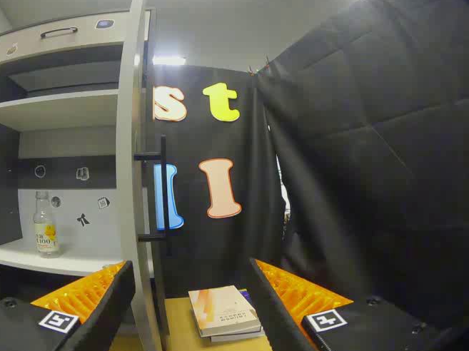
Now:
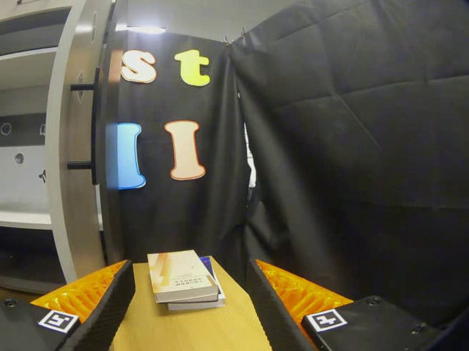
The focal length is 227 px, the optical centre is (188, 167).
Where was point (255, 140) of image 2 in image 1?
[288, 173]
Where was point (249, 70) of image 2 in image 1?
[277, 101]
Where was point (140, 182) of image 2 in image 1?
[179, 222]
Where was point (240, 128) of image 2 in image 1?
[273, 162]
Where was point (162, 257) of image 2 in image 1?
[203, 293]
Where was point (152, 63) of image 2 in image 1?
[181, 100]
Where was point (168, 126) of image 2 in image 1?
[202, 165]
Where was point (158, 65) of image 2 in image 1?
[187, 102]
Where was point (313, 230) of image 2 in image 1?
[349, 259]
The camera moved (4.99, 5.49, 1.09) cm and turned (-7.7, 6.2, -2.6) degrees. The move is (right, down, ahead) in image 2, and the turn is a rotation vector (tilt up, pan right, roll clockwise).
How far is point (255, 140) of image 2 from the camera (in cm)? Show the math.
In image 1: (288, 173)
Lens distortion: too large to triangulate
Estimated depth: about 101.3 cm
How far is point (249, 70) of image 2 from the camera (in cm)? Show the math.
In image 1: (277, 101)
Lens distortion: too large to triangulate
Estimated depth: about 100.5 cm
